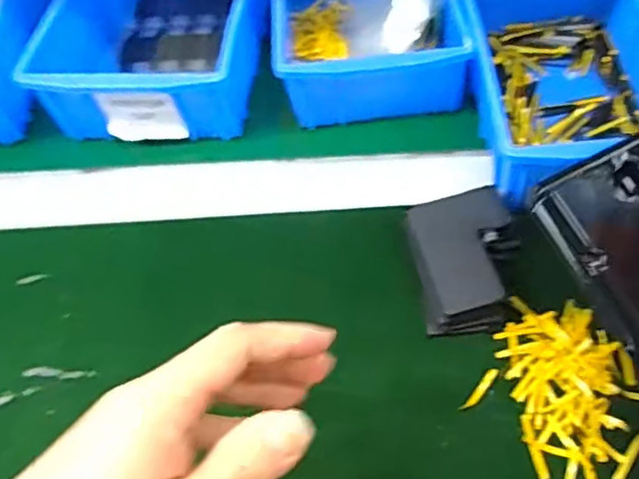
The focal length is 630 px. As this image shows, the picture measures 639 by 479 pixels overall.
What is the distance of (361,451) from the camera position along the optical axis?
12.68 inches

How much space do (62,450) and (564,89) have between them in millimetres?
398

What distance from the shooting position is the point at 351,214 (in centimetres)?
44.0

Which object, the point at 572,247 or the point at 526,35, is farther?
the point at 526,35

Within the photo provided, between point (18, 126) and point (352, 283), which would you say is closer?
point (352, 283)

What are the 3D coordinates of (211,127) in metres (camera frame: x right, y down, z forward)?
(-0.072, -0.080, 0.468)

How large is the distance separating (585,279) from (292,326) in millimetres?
131

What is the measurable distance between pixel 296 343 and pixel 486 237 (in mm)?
156

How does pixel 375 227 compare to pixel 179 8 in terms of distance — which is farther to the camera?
pixel 179 8

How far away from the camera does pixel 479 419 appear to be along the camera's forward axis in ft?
1.077

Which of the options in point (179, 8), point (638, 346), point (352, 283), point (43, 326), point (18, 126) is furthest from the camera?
point (179, 8)

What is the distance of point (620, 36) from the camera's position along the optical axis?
460mm

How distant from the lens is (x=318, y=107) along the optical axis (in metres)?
0.451

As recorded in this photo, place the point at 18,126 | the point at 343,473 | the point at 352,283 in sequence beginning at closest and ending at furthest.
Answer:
the point at 343,473, the point at 352,283, the point at 18,126

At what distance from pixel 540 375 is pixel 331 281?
16.7cm

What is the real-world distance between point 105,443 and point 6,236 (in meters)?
0.268

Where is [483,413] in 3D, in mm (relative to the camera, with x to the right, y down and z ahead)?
(90, 94, 329)

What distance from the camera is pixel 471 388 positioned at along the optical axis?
33.8 centimetres

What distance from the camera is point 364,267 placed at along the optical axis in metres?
0.445

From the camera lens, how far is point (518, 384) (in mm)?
334

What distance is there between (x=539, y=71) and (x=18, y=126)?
38.6cm

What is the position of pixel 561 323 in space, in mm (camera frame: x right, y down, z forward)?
(142, 49, 348)

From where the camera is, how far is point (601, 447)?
0.307 m
